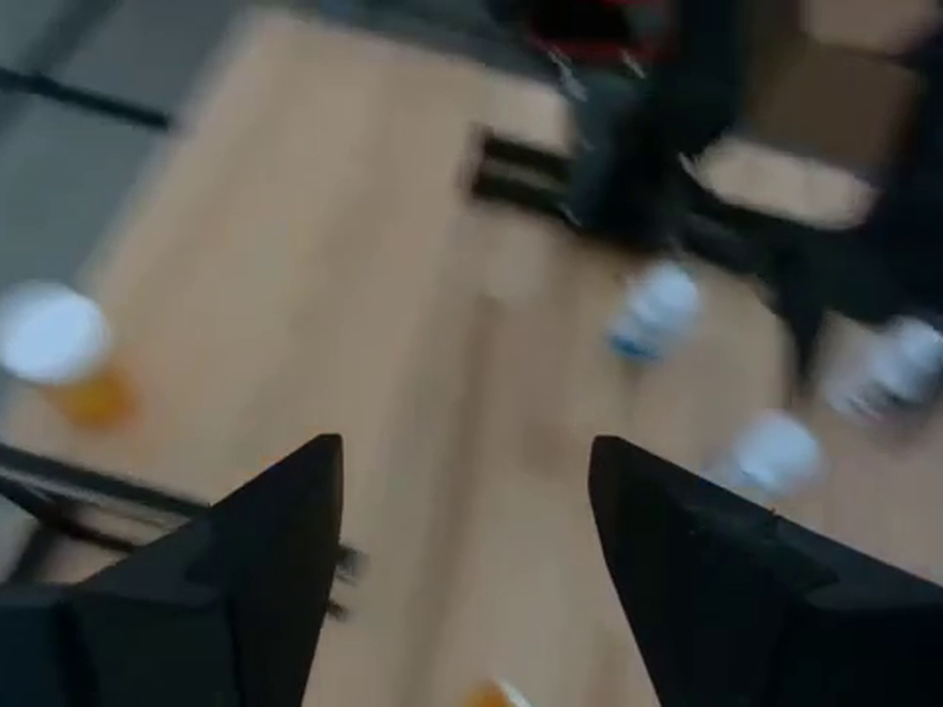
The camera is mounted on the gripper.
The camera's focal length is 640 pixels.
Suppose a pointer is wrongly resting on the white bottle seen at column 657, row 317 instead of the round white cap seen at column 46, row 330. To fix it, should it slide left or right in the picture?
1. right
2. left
2.

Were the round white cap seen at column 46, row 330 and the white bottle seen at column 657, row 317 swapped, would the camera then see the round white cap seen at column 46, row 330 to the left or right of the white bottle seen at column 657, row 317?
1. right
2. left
1.

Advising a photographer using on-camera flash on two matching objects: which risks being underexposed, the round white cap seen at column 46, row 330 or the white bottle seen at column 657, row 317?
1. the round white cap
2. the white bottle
2.

